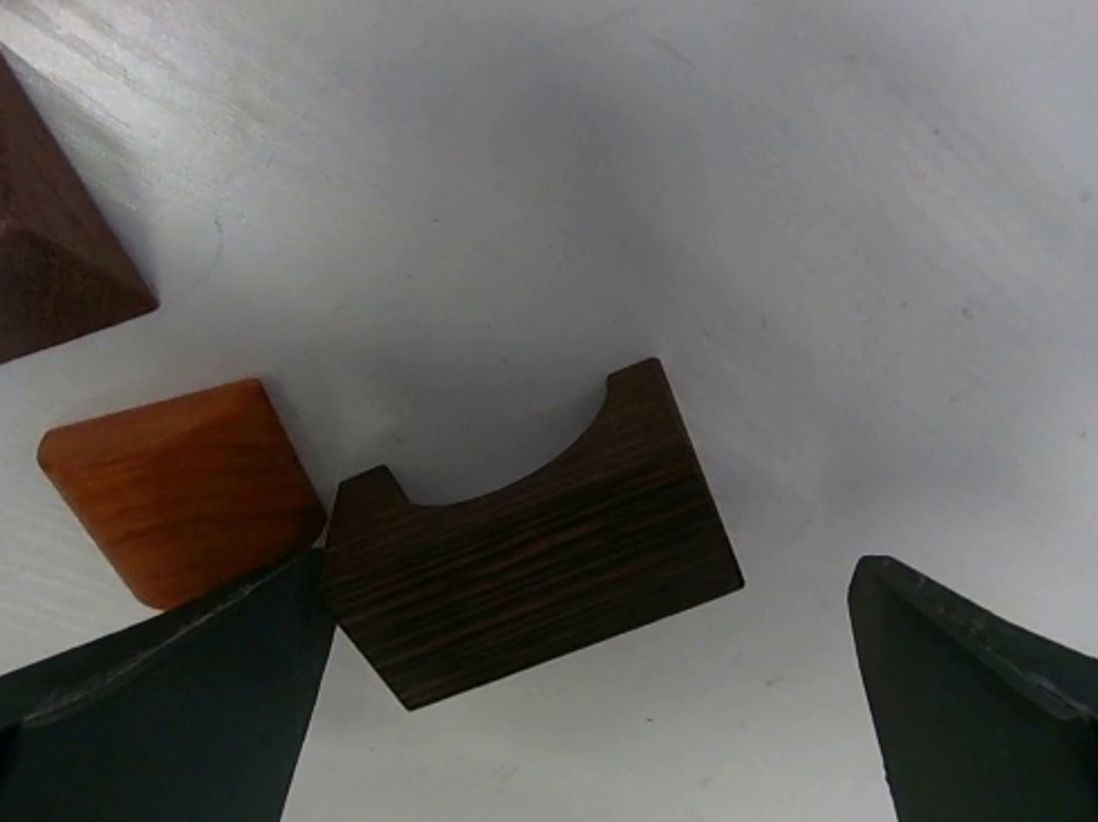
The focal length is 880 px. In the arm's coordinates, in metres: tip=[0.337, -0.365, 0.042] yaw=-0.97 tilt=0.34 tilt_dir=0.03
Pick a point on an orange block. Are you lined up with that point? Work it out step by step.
Orange block: pixel (175, 489)
Going straight down, the gripper lands at: (593, 567)
Gap right in the image ~ -0.064 m
Gap up in the image ~ 0.018 m
Image right, in the arm's axes = (cos(yaw), sin(yaw)) = (cos(-0.97), sin(-0.97)) = (0.565, -0.825)
Image up, in the arm's axes = (-sin(yaw), cos(yaw)) = (0.825, 0.565)
Move = gap right * image right + gap up * image up = -0.064 * (0.565, -0.825) + 0.018 * (0.825, 0.565) = (-0.021, 0.063) m
Target = tip + move = (0.337, -0.365) + (-0.021, 0.063) = (0.316, -0.302) m
Length of the move = sqrt((-0.021)**2 + 0.063**2) = 0.066 m
Lined up (within 0.02 m)? 0.066 >= 0.02, so no
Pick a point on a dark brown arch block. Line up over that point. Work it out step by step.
Dark brown arch block: pixel (534, 531)
Going straight down, the gripper lands at: (593, 567)
Gap right in the image ~ -0.010 m
Gap up in the image ~ 0.017 m
Image right, in the arm's axes = (cos(yaw), sin(yaw)) = (cos(-0.97), sin(-0.97)) = (0.565, -0.825)
Image up, in the arm's axes = (-sin(yaw), cos(yaw)) = (0.825, 0.565)
Move = gap right * image right + gap up * image up = -0.010 * (0.565, -0.825) + 0.017 * (0.825, 0.565) = (0.008, 0.018) m
Target = tip + move = (0.337, -0.365) + (0.008, 0.018) = (0.345, -0.347) m
Length of the move = sqrt(0.008**2 + 0.018**2) = 0.01970 m
Lined up already (within 0.02 m)? 0.01970 < 0.02, so yes
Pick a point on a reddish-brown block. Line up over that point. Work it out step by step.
Reddish-brown block: pixel (7, 198)
Going straight down, the gripper lands at: (593, 567)
Gap right in the image ~ -0.070 m
Gap up in the image ~ 0.066 m
Image right, in the arm's axes = (cos(yaw), sin(yaw)) = (cos(-0.97), sin(-0.97)) = (0.565, -0.825)
Image up, in the arm's axes = (-sin(yaw), cos(yaw)) = (0.825, 0.565)
Move = gap right * image right + gap up * image up = -0.070 * (0.565, -0.825) + 0.066 * (0.825, 0.565) = (0.015, 0.095) m
Target = tip + move = (0.337, -0.365) + (0.015, 0.095) = (0.352, -0.270) m
Length of the move = sqrt(0.015**2 + 0.095**2) = 0.096 m
Lined up already (within 0.02 m)? 0.096 >= 0.02, so no
